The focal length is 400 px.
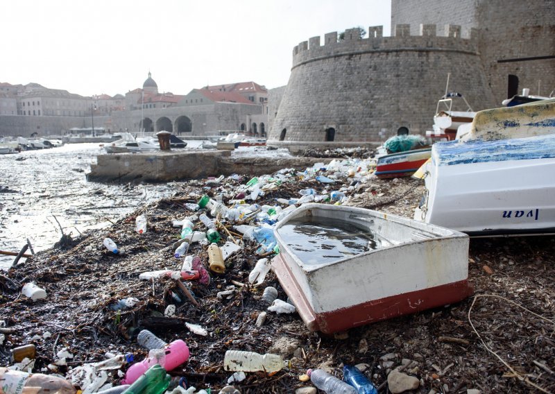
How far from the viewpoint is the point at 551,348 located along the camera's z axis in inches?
90.4

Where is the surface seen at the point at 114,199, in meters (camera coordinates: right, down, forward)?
(-3.92, 0.06, 9.73)

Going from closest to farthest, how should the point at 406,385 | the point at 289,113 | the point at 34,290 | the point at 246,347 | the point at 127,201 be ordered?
the point at 406,385, the point at 246,347, the point at 34,290, the point at 127,201, the point at 289,113

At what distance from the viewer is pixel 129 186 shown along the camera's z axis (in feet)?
37.2

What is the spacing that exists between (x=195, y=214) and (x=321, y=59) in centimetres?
1419

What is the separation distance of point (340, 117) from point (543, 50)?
9607 millimetres

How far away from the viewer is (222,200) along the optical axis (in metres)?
7.54

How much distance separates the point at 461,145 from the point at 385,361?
250cm

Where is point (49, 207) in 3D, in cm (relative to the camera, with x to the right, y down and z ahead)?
(-511, 24, 905)

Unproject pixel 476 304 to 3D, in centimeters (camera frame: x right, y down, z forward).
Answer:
(138, 75, 280)

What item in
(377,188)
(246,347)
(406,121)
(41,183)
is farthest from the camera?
(406,121)

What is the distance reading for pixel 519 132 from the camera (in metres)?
4.09

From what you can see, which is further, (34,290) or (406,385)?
(34,290)

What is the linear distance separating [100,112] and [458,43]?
2708 inches

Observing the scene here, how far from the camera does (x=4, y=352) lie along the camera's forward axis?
2.67m

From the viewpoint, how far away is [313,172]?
31.4ft

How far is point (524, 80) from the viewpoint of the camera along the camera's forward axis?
1839 cm

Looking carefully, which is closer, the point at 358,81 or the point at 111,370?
the point at 111,370

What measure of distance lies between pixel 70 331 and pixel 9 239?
4.46m

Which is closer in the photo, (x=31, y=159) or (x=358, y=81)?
(x=358, y=81)

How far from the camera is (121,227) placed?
20.5 ft

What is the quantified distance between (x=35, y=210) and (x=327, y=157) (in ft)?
26.5

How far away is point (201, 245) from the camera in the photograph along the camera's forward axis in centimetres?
491
